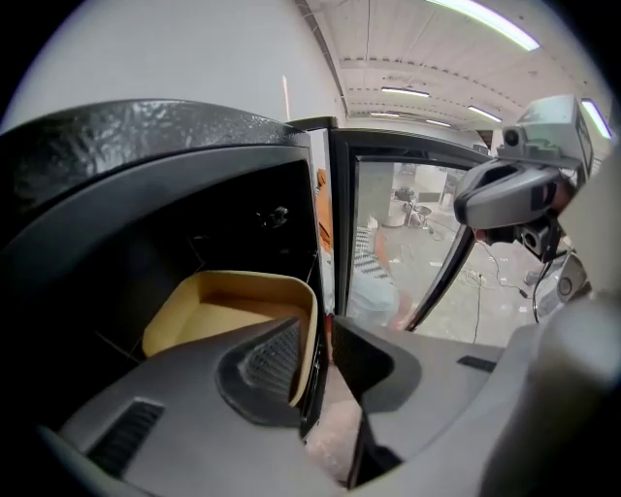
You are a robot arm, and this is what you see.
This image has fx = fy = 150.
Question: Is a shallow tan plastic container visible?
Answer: Yep.

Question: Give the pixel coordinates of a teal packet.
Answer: No teal packet in this image.

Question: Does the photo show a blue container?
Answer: Nope.

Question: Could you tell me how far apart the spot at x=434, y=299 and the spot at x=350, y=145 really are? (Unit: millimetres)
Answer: 533 mm.

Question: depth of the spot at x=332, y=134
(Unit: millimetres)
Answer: 146 mm.

